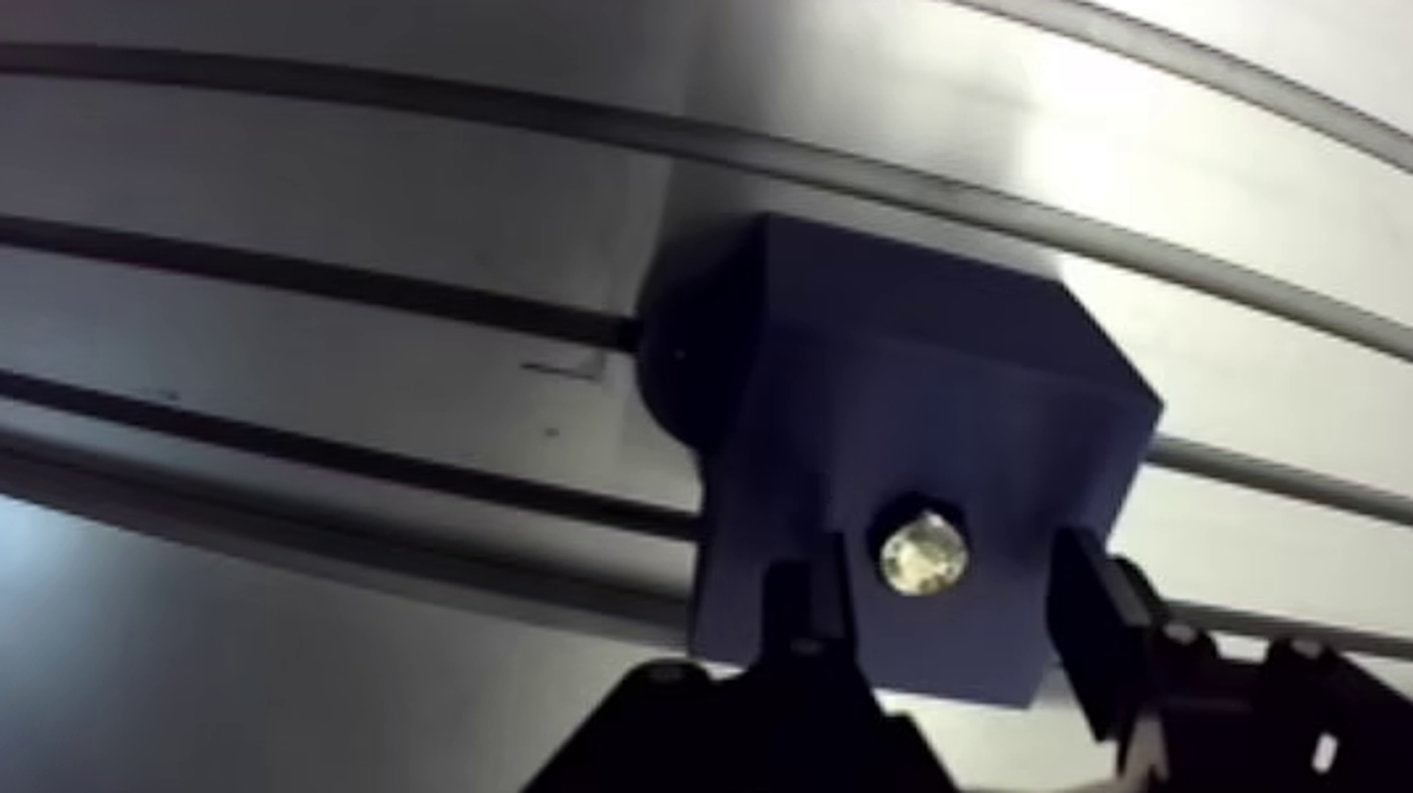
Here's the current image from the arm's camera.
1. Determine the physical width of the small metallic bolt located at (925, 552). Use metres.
0.016
